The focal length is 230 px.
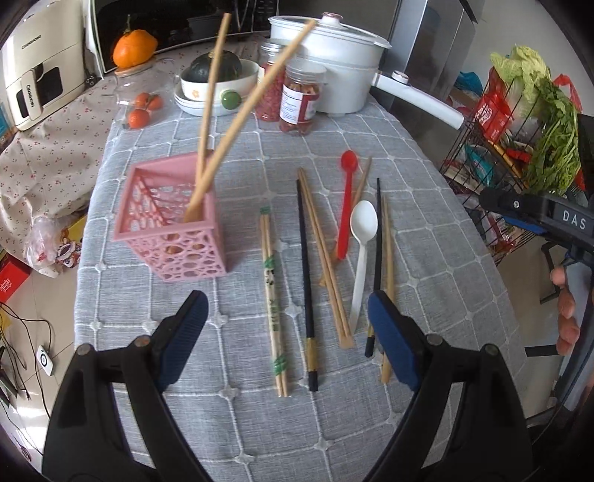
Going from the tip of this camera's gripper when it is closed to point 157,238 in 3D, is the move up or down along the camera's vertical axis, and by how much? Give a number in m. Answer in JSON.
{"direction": "up", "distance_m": 0.031}

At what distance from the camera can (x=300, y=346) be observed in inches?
7.43

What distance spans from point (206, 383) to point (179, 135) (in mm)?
355

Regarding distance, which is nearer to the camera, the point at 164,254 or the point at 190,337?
the point at 190,337

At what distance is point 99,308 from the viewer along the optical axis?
0.572 feet

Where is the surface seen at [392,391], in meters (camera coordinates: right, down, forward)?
(0.103, 0.154, 0.165)

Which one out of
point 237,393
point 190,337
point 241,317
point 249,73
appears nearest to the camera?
point 190,337

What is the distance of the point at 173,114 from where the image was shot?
356 millimetres

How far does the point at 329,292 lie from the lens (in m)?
0.213

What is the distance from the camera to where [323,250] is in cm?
23.7

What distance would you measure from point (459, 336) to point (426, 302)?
0.224 ft

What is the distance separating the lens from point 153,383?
0.160 ft

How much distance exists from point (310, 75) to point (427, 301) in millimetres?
325

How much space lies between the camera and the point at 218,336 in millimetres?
185

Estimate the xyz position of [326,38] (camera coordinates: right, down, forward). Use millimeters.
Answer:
(61, -299, 251)

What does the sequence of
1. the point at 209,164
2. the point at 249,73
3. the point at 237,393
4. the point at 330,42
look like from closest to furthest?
the point at 209,164, the point at 237,393, the point at 330,42, the point at 249,73

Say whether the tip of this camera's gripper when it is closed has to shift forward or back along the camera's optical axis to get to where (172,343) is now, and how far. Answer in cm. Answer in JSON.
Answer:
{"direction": "back", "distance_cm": 6.2}

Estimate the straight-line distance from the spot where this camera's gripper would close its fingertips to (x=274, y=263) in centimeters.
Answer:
10.1

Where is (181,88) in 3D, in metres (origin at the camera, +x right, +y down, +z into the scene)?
(-0.199, -0.275, 0.335)

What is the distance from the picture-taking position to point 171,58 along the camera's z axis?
1.205 feet

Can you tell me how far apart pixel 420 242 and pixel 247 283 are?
22.4 centimetres

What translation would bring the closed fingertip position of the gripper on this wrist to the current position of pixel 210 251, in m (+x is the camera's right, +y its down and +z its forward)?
(-0.061, -0.020, 0.044)

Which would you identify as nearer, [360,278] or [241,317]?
[241,317]

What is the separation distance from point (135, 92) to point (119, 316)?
0.366 meters

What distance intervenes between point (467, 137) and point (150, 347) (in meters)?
0.627

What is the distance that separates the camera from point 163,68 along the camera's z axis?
371mm

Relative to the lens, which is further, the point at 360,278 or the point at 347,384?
the point at 360,278
